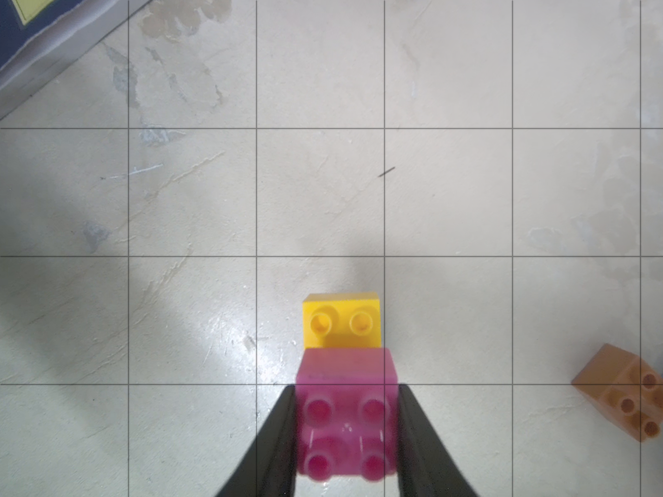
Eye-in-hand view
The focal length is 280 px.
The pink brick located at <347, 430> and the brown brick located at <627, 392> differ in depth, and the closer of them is the pink brick.
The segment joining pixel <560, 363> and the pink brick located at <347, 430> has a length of 15.5 centimeters.
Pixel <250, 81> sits 17.8 centimeters from the camera.
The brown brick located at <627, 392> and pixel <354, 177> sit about 18.6 centimeters from each other.
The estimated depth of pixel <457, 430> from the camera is 16.9 centimeters.
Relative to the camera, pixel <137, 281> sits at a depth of 18.4 centimeters.
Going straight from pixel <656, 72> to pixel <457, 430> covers 23.8 centimeters.
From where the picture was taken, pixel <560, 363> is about 16.2 centimeters away.
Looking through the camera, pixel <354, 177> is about 17.3 centimeters away.
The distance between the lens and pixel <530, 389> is 16.4 centimeters.
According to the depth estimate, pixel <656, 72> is 15.7 centimeters from the camera.
